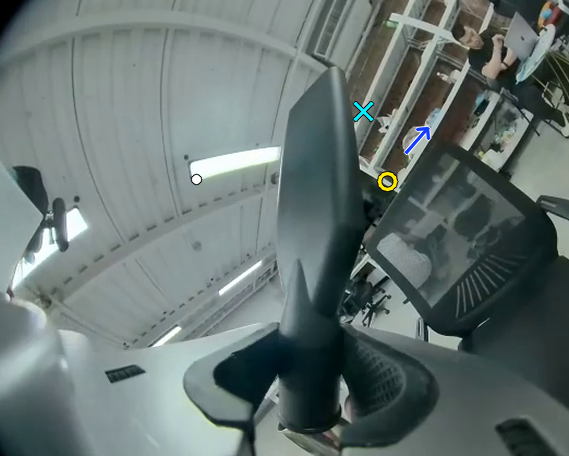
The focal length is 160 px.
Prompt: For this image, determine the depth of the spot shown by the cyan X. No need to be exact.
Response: That's 6ft.

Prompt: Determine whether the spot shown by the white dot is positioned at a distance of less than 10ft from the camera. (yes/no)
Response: Yes

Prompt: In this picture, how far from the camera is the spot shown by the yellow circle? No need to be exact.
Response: 6ft from the camera.

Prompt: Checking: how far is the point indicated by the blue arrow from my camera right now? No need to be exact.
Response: The camera is 4ft from the point indicated by the blue arrow.

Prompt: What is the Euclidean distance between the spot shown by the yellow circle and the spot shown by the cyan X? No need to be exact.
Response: That's roughly 3ft.

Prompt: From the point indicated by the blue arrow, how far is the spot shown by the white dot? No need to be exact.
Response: About 9ft apart.

